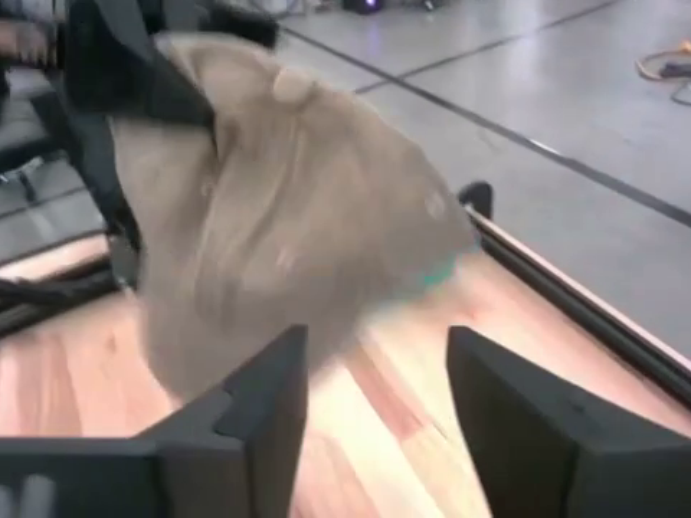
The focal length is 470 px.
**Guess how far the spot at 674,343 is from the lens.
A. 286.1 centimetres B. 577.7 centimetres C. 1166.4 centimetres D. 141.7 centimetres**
D. 141.7 centimetres

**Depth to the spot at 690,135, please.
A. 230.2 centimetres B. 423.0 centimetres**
A. 230.2 centimetres

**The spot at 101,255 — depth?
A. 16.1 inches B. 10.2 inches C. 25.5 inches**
C. 25.5 inches

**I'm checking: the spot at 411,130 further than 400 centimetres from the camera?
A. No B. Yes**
A. No

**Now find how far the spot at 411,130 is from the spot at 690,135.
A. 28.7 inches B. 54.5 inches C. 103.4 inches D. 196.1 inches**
B. 54.5 inches

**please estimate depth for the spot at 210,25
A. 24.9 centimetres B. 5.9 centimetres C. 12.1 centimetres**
A. 24.9 centimetres

